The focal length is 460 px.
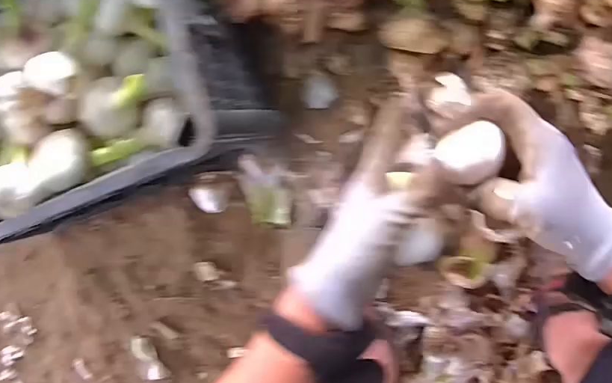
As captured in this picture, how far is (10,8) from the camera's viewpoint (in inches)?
15.36

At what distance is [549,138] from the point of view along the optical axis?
0.874 feet

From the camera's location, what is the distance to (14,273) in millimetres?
658

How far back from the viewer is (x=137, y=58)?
46.7 cm

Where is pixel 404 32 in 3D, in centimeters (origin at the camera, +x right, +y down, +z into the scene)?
(9.3, -14.4, 40.0)

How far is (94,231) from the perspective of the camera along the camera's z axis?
60.4 cm

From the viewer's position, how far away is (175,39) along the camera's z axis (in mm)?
301

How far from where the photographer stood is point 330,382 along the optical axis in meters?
0.351

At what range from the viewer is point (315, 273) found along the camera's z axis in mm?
298

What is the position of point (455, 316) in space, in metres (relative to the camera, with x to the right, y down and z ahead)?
(0.168, 0.145, 0.491)

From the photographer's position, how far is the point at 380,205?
29.0 cm
